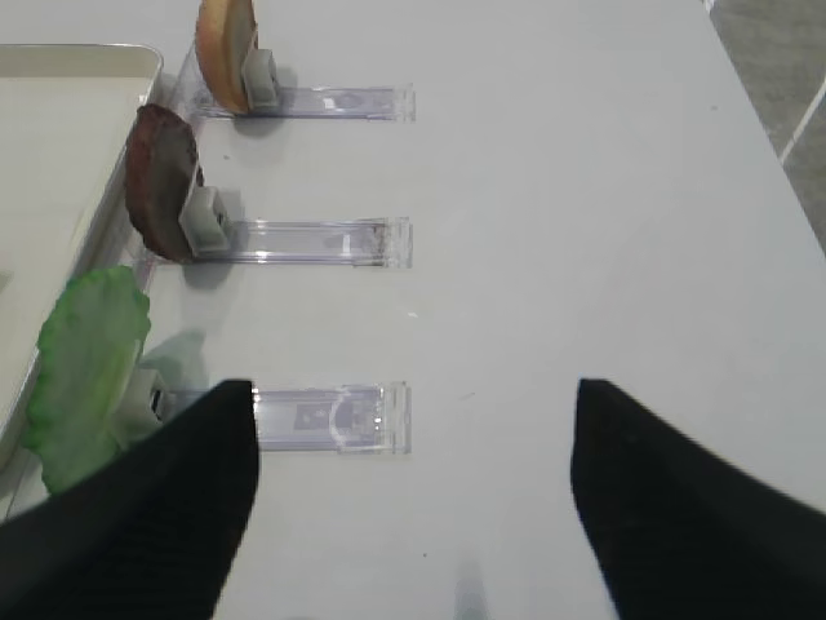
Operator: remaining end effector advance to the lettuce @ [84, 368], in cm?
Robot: I'd say 13.8 cm.
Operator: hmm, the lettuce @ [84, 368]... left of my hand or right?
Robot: Left, judging by the image.
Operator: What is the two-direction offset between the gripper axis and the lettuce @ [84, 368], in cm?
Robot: Move 14.2 cm to the left and 6.4 cm down.
